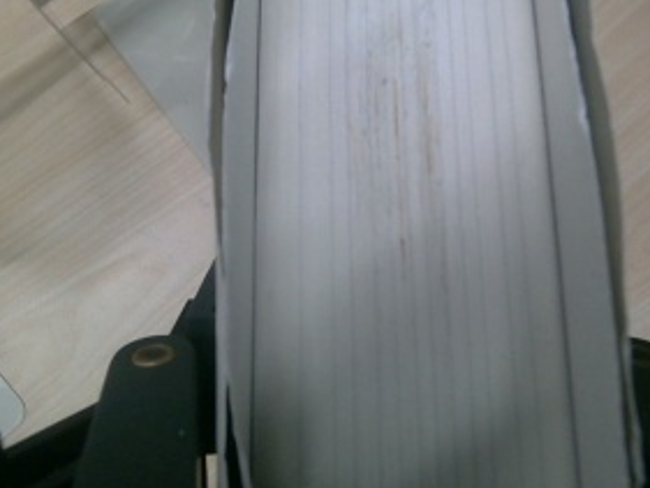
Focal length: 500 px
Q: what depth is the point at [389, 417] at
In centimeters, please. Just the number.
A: 6.4
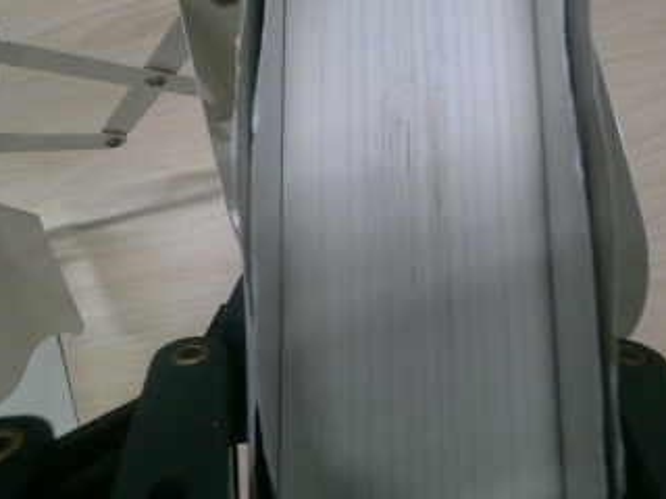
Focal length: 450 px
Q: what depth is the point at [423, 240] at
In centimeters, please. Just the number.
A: 6.5
